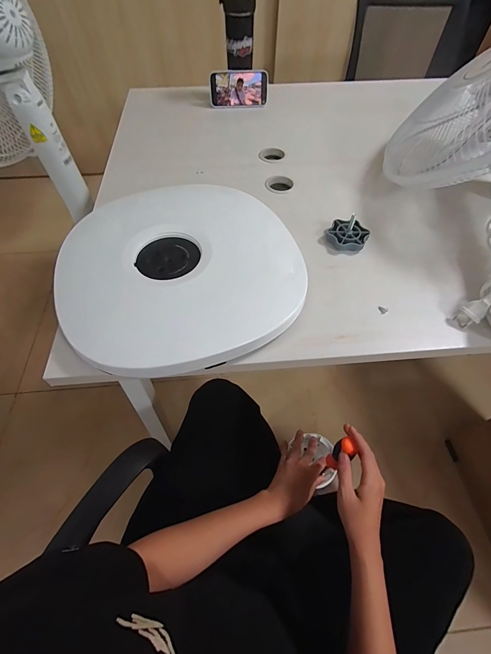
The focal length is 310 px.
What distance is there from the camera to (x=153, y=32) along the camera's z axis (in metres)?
1.377

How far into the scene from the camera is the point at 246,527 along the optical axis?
1.614 feet

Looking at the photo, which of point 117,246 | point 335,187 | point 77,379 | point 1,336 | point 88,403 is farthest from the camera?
point 1,336

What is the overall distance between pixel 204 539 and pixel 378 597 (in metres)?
0.236

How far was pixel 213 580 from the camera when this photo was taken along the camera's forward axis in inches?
16.25

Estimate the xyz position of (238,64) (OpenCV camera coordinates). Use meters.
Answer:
(-0.019, -0.708, 0.833)

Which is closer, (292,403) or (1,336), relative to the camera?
(292,403)

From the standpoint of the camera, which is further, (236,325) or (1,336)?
(1,336)

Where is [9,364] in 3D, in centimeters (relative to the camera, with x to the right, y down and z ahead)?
(-107.7, 16.9, 141.0)

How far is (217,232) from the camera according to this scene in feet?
1.731

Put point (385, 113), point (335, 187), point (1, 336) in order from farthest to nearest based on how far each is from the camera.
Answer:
point (1, 336), point (385, 113), point (335, 187)

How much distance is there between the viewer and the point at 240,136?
2.627 ft

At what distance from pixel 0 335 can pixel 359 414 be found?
5.415ft

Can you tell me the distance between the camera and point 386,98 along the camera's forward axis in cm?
83.8

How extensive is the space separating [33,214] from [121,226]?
1.591m

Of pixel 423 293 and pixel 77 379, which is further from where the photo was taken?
pixel 423 293

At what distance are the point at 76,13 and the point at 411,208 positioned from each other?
169.6 cm

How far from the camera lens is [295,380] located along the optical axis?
1199 mm

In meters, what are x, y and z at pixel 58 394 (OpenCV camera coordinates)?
(-0.697, 0.252, 1.153)

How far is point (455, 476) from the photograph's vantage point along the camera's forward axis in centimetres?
99.9

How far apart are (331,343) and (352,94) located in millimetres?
819

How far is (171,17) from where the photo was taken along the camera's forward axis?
1.347m

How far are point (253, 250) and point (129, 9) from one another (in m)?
1.569
